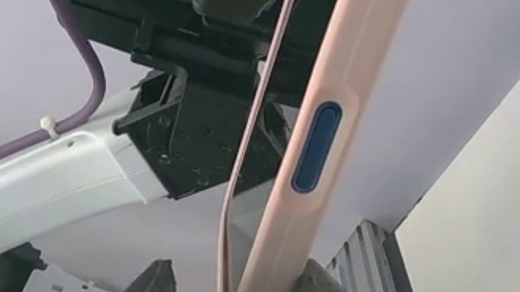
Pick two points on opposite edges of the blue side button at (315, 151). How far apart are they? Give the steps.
Physical size ≈ 2.0 cm
Opposite edges: (301, 191), (333, 102)
Apparent size = √((333 - 301)² + (191 - 102)²) = 95 px
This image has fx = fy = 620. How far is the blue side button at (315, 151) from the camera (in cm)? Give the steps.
Depth = focal length · physical size / apparent size = 620 · 2.0 / 95 = 13.1 cm
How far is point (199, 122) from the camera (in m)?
0.324
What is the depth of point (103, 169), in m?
0.358
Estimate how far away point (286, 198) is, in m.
0.129
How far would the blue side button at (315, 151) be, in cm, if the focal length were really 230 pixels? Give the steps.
Depth = focal length · physical size / apparent size = 230 · 2.0 / 95 = 4.8 cm
